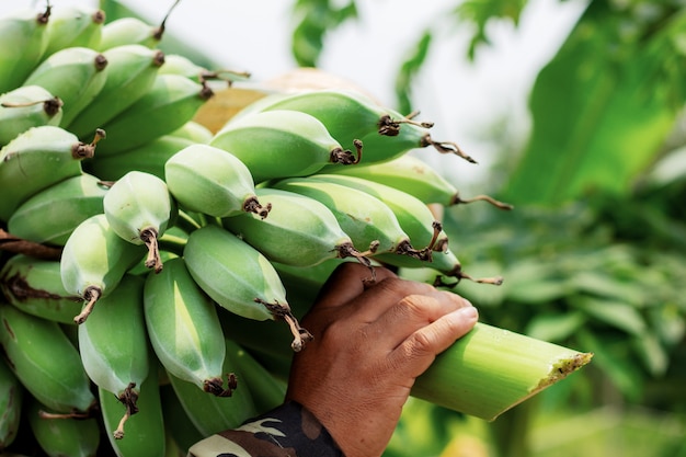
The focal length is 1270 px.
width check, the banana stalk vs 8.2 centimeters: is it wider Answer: no
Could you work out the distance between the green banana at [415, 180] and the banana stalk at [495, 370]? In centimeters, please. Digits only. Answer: 15.0
